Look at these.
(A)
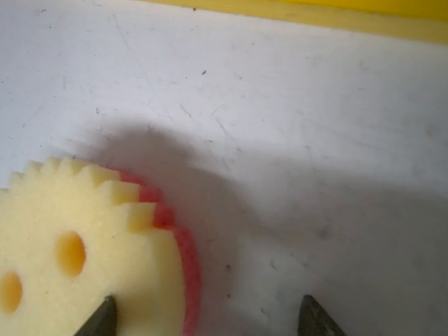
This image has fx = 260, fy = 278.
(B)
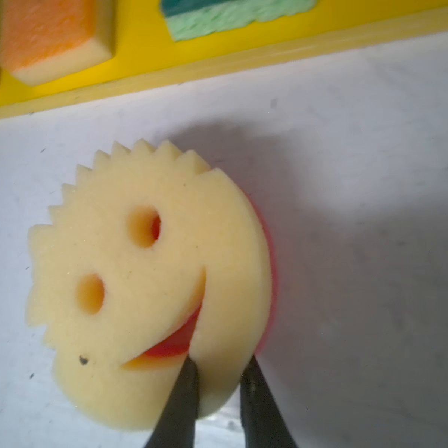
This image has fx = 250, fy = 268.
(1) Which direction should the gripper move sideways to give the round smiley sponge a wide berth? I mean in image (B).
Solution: right
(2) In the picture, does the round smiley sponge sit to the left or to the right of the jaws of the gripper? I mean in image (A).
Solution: left
